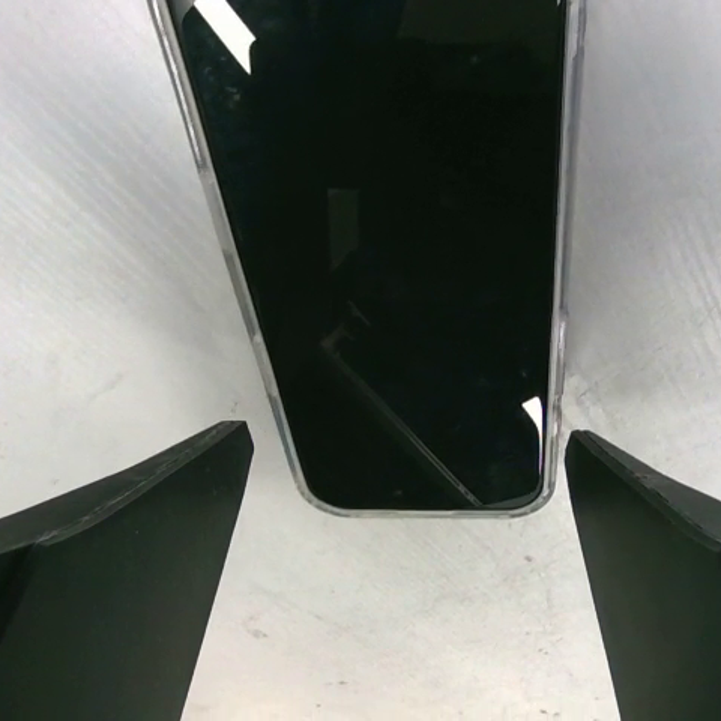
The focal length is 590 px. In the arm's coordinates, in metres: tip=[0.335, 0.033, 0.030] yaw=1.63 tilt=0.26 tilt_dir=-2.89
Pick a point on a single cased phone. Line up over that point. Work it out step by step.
Single cased phone: pixel (398, 241)
Spot straight below the gripper: (408, 409)
Gap right in the picture: about -0.001 m
Gap up in the picture: about 0.048 m
Picture right, in the arm's axes = (cos(yaw), sin(yaw)) = (cos(1.63), sin(1.63)) = (-0.059, 0.998)
Picture up, in the arm's axes = (-sin(yaw), cos(yaw)) = (-0.998, -0.059)
Move = gap right * picture right + gap up * picture up = -0.001 * (-0.059, 0.998) + 0.048 * (-0.998, -0.059) = (-0.048, -0.004) m
Target = tip + move = (0.335, 0.033) + (-0.048, -0.004) = (0.287, 0.029) m
Distance to move = sqrt((-0.048)^2 + (-0.004)^2) = 0.048 m
Already lined up (within 0.02 m)? 0.048 >= 0.02, so no
